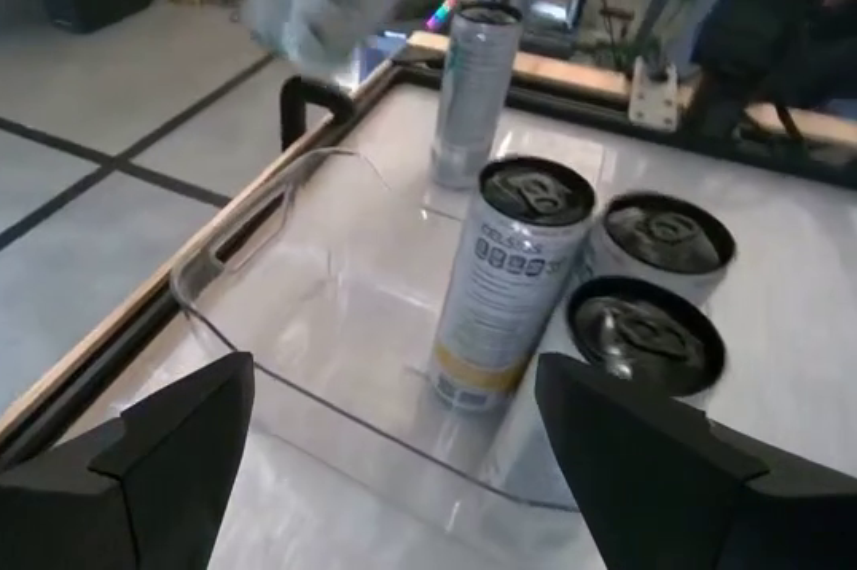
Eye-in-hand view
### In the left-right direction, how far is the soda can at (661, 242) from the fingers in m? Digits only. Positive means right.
0.12

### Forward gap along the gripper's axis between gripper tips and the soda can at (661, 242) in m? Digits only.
0.11

